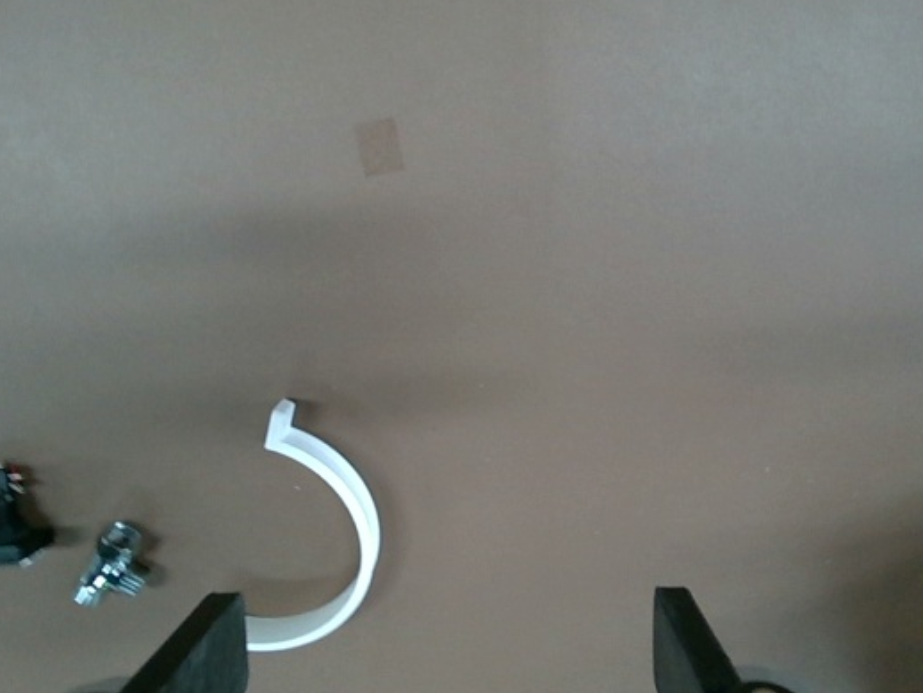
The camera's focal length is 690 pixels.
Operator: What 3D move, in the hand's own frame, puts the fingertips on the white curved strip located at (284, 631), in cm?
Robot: 13 left, then 16 down, then 28 forward
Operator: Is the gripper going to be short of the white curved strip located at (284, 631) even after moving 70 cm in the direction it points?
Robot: No.
